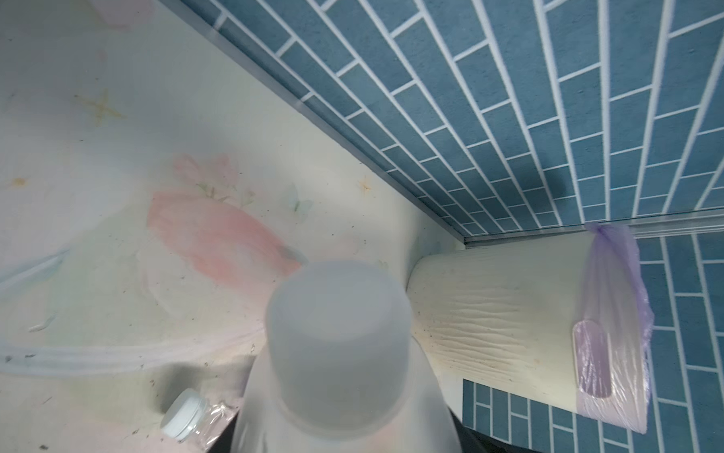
Q: Depth of the spot at pixel (597, 412) from the viewer, in centimetres? Number only.
A: 34.9
Q: checking depth order, the spot at pixel (125, 198) or the spot at pixel (531, 152) nearer the camera?
A: spot at pixel (125, 198)
Q: Estimate, in the real 3D scene, the distance from the spot at pixel (570, 165) to the spot at pixel (72, 194). Measure in centimetres. Number only.
A: 63.6
Q: From where this photo was taken, how far away is the spot at pixel (21, 30), in centimetres? Number only.
A: 18.2
Q: Checking: how far is the spot at pixel (144, 179) from my camera right now, in centimetres? Number only.
A: 22.3
